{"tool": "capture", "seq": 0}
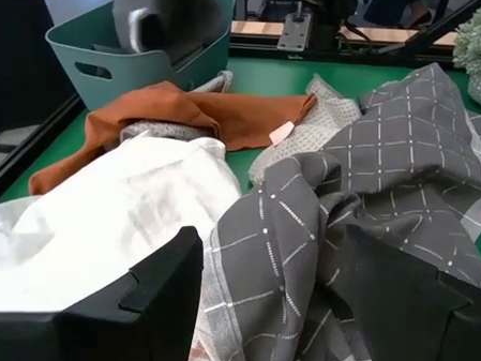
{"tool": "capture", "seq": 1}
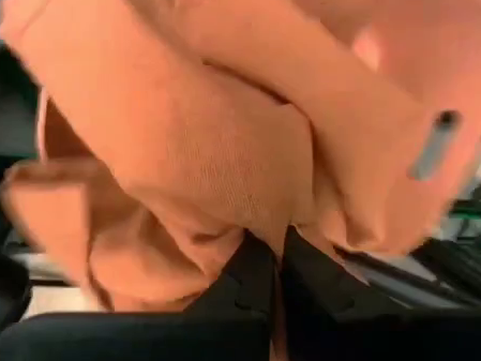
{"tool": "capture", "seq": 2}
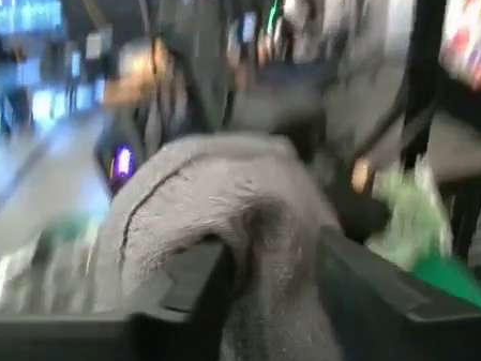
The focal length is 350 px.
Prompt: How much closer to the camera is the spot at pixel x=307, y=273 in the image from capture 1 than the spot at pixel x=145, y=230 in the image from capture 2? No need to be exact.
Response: 3 centimetres

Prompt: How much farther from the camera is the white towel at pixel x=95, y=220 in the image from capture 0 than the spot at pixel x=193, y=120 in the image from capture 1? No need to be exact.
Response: 17 centimetres

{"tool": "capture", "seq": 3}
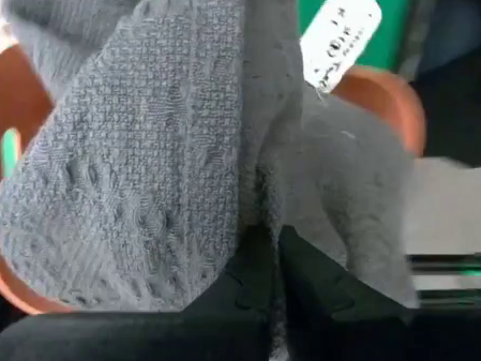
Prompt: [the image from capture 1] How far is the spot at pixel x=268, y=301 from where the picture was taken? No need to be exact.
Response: Approximately 6 centimetres

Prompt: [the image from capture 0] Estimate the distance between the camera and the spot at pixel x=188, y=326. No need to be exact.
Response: Approximately 9 centimetres

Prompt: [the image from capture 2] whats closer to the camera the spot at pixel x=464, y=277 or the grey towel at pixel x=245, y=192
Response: The grey towel at pixel x=245, y=192

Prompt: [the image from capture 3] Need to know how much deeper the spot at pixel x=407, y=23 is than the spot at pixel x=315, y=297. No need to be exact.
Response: Approximately 28 centimetres

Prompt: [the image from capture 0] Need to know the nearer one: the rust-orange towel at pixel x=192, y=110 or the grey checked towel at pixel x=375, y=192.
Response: The grey checked towel

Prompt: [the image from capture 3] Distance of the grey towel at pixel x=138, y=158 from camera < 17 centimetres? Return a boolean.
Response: True

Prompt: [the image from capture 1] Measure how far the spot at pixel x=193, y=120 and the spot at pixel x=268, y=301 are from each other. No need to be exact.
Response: Approximately 6 centimetres

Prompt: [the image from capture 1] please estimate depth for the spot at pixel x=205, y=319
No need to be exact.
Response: Approximately 3 centimetres

